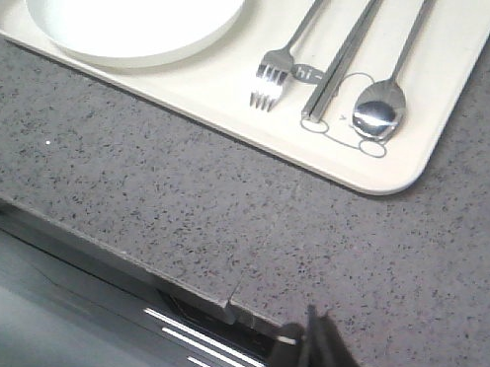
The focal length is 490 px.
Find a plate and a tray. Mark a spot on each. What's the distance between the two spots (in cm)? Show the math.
Plate: at (117, 34), depth ≈ 39.7 cm
Tray: at (206, 86), depth ≈ 37.6 cm
Difference across the image ≈ 9.0 cm
Depth difference = 39.7 − 37.6 = 2.1 cm
Distance = √(difference across the image² + depth difference²) = √(9.0² + 2.1²) = 9.2 cm
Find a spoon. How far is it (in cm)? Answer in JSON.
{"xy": [379, 106], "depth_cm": 35.7}
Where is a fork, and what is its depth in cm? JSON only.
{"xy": [277, 63], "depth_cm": 36.9}
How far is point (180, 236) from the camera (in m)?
0.317
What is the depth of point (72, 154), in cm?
34.7
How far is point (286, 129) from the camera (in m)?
0.357
